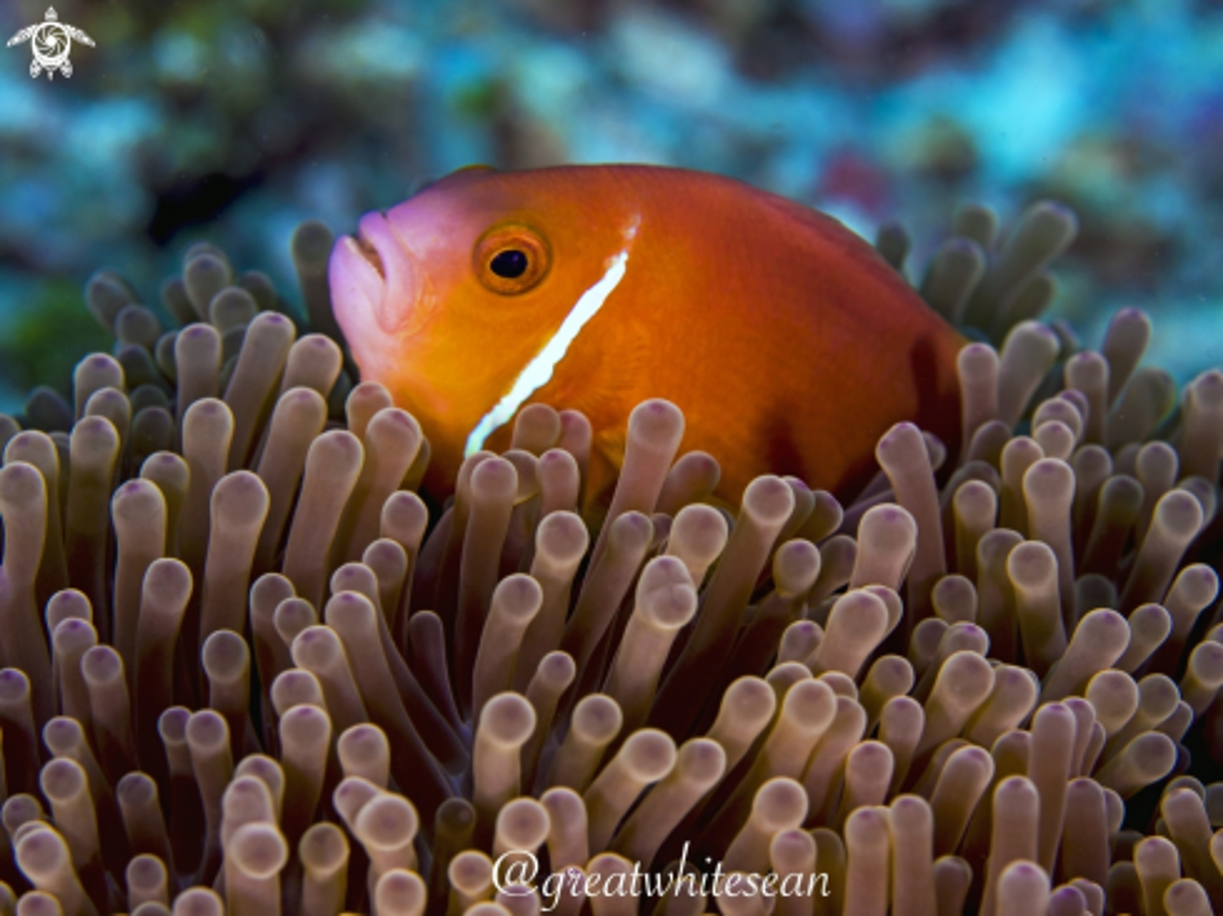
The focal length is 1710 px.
Operator: What's the camera's distance to the clownfish at pixel (641, 321)?
Robot: 20 cm
Operator: What's the camera's distance to point (106, 299)?
Robot: 24 cm
Operator: What's the camera's distance to point (558, 281)?
Robot: 19 cm
Operator: What's the camera's distance to point (548, 479)?
Robot: 18 cm
